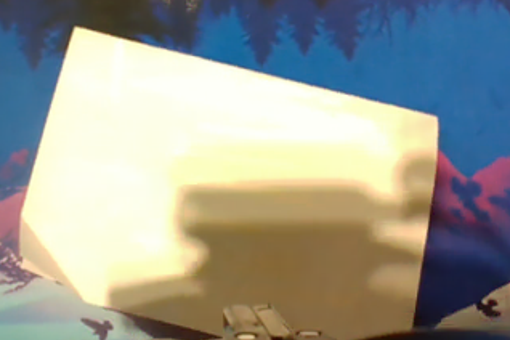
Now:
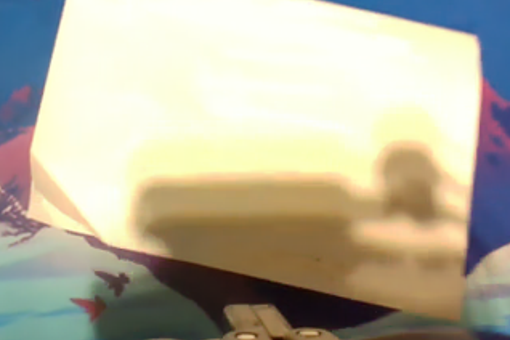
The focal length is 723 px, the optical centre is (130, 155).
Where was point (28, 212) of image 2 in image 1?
[22, 263]
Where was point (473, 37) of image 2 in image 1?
[434, 118]
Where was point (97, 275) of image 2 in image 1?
[83, 321]
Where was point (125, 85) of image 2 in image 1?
[111, 157]
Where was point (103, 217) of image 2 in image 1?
[85, 279]
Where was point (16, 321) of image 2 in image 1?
out of view
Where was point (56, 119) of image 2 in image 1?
[47, 187]
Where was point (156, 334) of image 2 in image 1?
out of view
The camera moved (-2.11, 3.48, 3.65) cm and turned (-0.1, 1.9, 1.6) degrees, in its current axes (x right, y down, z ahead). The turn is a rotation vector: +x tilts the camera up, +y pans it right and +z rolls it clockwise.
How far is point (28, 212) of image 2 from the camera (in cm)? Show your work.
Same point in image 1: (22, 263)
Lens distortion: small
Without the rotation = (22, 263) rotated by (0.1, -1.9, -1.6) degrees = (0, 266)
Disparity in y = 266 - 212 = 54 px
Pixels from centre = 266 - 155 = 111 px
Depth = (focal length * move down - pixels from centre * move ahead) / disparity = (723 * 3.48 - 111 * 3.65) / 54 = (2516.04 - 405.15) / 54 = 2110.89 / 54 = 39.1 cm
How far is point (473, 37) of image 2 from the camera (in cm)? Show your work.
Same point in image 1: (434, 118)
Lens distortion: small
Without the rotation = (434, 118) rotated by (0.1, -1.9, -1.6) degrees = (405, 109)
Disparity in y = 109 - 37 = 72 px
Pixels from centre = 109 - 155 = -46 px
Depth = (focal length * move down - pixels from centre * move ahead) / disparity = (723 * 3.48 - (-46) * 3.65) / 72 = (2516.04 - (-167.9)) / 72 = 2683.94 / 72 = 37.3 cm
